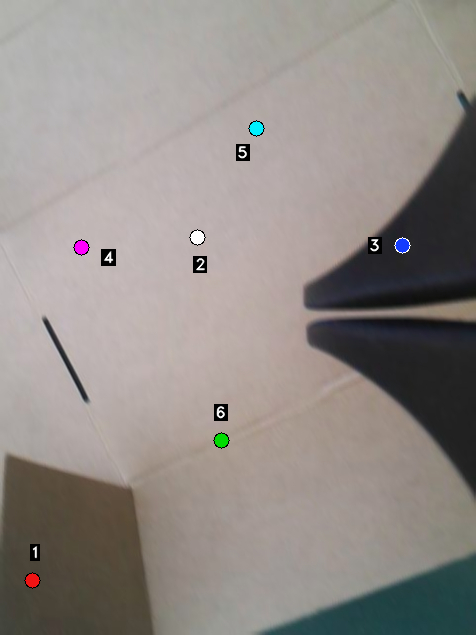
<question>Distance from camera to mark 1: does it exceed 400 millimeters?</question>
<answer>No.</answer>
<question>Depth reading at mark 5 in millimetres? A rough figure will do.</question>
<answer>About 293 millimeters.</answer>
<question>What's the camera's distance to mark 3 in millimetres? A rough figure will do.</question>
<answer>Roughly 76 millimeters from the viewpoint.</answer>
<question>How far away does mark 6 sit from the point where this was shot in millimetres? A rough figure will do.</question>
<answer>The camera is 309 millimeters from mark 6.</answer>
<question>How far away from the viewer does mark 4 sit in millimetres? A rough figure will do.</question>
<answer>317 millimeters, roughly.</answer>
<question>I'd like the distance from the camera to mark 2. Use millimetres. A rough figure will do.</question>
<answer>About 303 millimeters.</answer>
